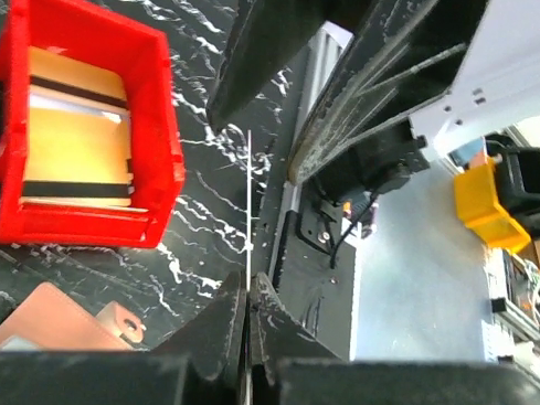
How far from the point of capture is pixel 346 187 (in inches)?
21.24

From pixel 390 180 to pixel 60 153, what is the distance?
0.33m

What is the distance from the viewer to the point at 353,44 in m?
0.14

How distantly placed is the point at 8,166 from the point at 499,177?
819 millimetres

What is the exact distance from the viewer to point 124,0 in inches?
18.37

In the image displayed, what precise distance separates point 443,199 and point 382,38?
76.1cm

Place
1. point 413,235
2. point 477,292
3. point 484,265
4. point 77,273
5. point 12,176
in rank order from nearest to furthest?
point 12,176
point 77,273
point 413,235
point 477,292
point 484,265

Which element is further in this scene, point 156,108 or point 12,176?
point 156,108

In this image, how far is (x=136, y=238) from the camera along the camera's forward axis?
1.094 ft

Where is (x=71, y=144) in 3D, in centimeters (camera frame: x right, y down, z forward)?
(-15.5, -4.6, 33.2)

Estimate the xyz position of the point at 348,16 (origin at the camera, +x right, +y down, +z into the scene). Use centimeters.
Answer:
(3.5, -8.3, 19.6)

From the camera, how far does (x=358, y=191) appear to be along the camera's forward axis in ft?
1.77

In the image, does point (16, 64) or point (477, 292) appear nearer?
point (16, 64)

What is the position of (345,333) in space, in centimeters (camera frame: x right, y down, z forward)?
(8.8, 15.5, 50.2)

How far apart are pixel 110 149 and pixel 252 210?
7.06 inches

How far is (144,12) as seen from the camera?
0.48m

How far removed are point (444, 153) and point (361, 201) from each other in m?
0.16

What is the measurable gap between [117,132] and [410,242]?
499 millimetres

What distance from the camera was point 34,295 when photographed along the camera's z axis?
0.26 m

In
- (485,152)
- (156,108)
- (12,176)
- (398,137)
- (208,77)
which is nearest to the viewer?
(12,176)

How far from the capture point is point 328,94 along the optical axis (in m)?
0.15

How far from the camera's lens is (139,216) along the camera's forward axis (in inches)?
13.00

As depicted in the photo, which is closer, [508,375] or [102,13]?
[508,375]
